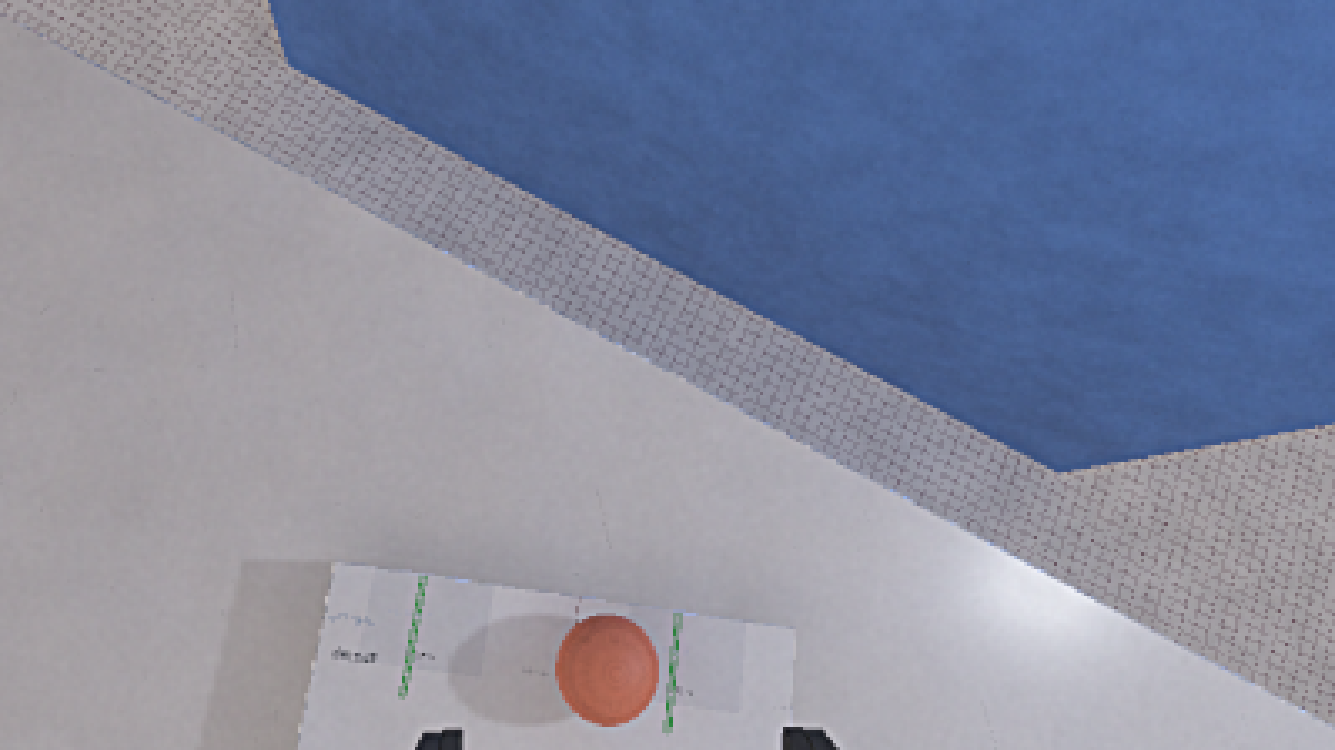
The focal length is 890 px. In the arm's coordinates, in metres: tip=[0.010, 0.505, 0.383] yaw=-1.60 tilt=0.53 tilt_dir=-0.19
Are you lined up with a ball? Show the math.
Ball: at (607, 671)
Spot straight below the gripper: (497, 627)
Error right in the image: about 0.040 m
Error up in the image: about -0.014 m
Image right, in the arm's axes = (cos(yaw), sin(yaw)) = (cos(-1.60), sin(-1.60)) = (-0.029, -1.000)
Image up, in the arm's axes = (-sin(yaw), cos(yaw)) = (1.000, -0.029)
Move = error right * image right + error up * image up = 0.040 * (-0.029, -1.000) + (-0.014) * (1.000, -0.029) = (-0.015, -0.040) m
Target = tip + move = (0.010, 0.505) + (-0.015, -0.040) = (-0.005, 0.465) m
Length of the move = sqrt((-0.015)^2 + (-0.040)^2) = 0.043 m
Lined up (within 0.02 m)? 0.043 >= 0.02, so no
